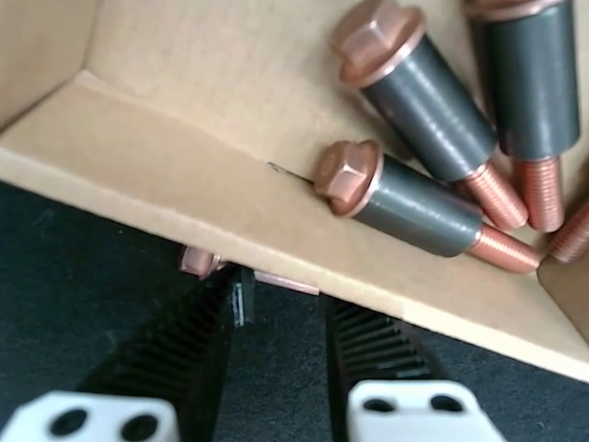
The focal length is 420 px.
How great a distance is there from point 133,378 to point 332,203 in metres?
0.065

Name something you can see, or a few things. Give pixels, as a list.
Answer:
- box [167, 176]

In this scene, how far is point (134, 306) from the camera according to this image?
140mm

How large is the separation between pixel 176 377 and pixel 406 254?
0.069 meters

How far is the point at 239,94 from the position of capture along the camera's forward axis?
4.51 inches

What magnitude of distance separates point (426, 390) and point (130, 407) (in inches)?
2.07

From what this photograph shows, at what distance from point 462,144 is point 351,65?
35 mm

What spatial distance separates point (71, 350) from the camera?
0.149m

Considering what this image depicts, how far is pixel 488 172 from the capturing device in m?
0.117

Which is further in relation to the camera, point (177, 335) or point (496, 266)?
point (496, 266)

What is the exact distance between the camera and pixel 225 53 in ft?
0.359

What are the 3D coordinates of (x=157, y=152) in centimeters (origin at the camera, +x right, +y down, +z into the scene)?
(-3.0, -1.4, 9.9)

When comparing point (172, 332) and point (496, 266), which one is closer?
point (172, 332)

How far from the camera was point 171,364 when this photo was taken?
8.9 cm

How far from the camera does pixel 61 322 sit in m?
0.143

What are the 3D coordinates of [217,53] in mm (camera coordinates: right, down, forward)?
(-18, -42, 109)

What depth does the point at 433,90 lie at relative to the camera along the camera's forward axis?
9.9 centimetres
